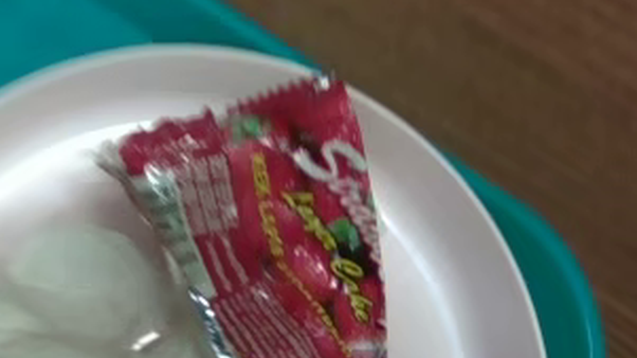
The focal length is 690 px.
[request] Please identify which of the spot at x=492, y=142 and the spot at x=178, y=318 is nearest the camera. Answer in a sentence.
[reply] It's the spot at x=178, y=318.
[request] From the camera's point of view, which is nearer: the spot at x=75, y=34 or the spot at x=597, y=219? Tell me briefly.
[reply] Should be the spot at x=75, y=34.
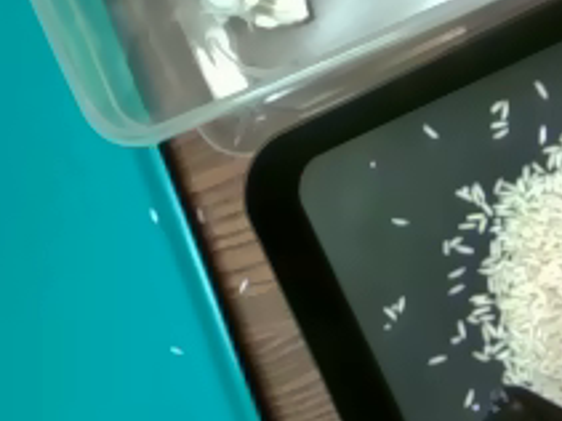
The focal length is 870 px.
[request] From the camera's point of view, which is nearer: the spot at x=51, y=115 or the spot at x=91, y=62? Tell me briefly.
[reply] Should be the spot at x=91, y=62.
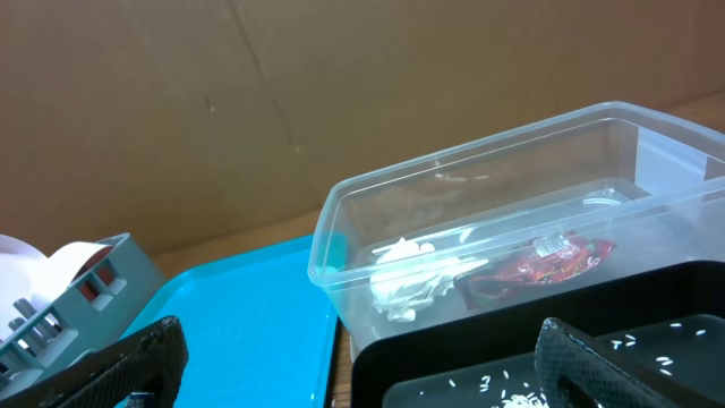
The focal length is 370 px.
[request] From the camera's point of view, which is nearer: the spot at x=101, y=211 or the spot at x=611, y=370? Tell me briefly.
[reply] Should be the spot at x=611, y=370.
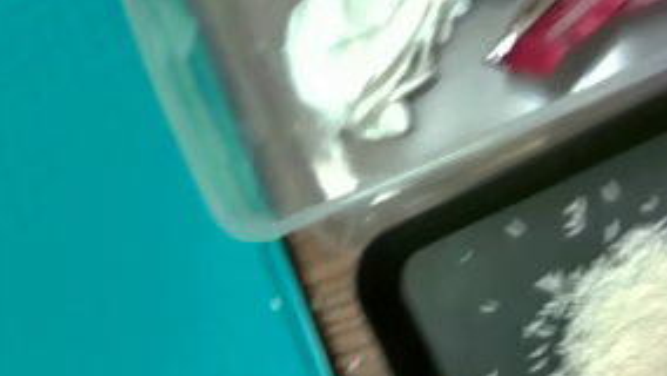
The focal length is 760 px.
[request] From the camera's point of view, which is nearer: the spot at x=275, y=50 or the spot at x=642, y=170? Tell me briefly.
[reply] Should be the spot at x=642, y=170.
